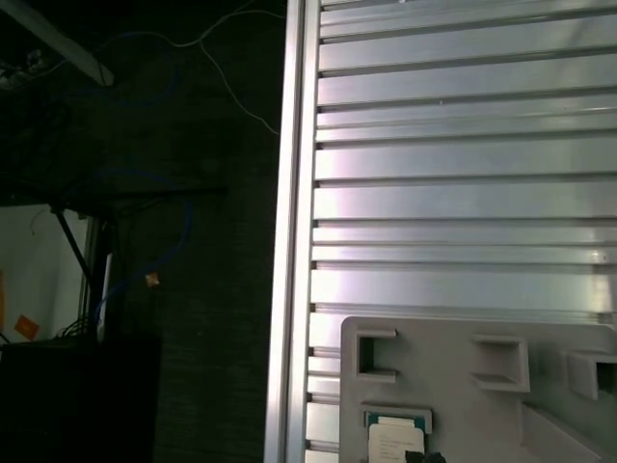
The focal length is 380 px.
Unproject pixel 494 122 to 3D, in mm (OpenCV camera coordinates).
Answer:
(167, -103, 341)

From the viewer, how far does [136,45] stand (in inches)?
51.02

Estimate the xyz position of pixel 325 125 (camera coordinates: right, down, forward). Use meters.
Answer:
(0.015, -0.105, 0.361)

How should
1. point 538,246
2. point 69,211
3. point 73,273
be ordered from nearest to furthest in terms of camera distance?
1. point 538,246
2. point 73,273
3. point 69,211

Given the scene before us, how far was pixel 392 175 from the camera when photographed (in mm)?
348

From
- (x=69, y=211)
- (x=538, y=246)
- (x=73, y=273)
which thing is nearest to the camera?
(x=538, y=246)

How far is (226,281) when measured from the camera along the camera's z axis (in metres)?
1.15

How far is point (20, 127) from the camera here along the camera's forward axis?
4.313 feet

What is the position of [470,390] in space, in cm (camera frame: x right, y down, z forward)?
(13.6, 12.9, 31.8)

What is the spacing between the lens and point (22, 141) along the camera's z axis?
1.31 m

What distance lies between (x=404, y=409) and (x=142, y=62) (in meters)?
1.38

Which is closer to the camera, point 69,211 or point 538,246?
point 538,246

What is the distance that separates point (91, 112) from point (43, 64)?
0.906ft

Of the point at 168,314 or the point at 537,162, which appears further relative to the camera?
the point at 168,314

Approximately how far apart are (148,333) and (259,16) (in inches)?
43.28

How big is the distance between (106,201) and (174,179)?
23.3 cm

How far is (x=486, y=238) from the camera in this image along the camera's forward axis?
0.34 metres

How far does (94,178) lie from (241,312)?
2.198 feet

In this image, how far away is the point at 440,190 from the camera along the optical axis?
1.124 feet

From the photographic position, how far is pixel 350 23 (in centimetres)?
36.4

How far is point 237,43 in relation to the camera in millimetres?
1268

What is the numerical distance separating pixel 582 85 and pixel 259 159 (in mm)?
947

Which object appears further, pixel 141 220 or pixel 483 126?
pixel 141 220
